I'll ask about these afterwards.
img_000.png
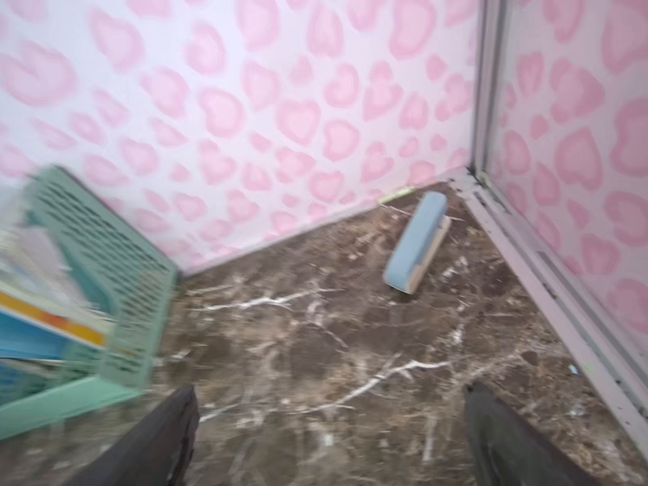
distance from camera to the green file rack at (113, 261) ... 47.9 cm.
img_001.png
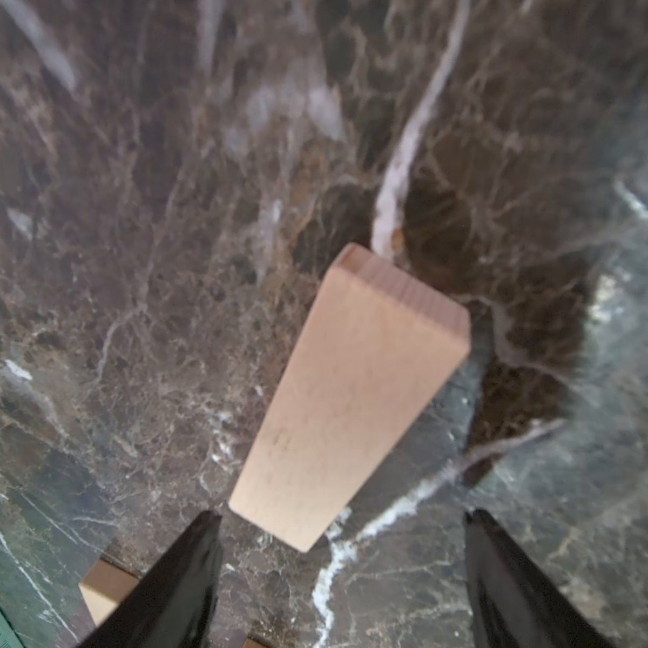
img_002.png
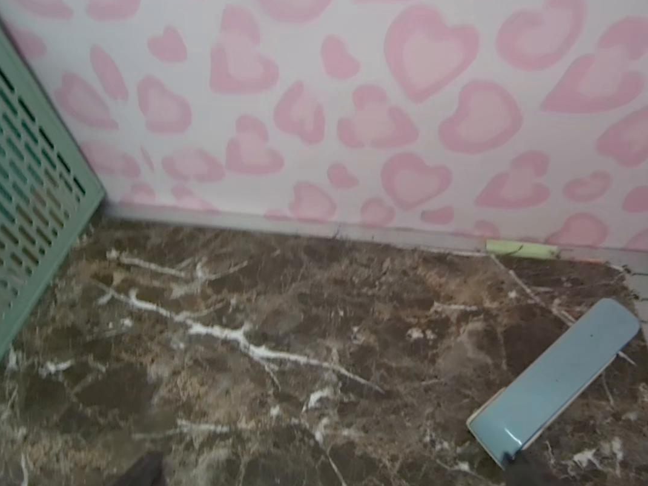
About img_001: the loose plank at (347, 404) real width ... 2.8 cm.
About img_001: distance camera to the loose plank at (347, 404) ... 7.7 cm.
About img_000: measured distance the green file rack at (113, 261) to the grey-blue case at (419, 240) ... 51.7 cm.
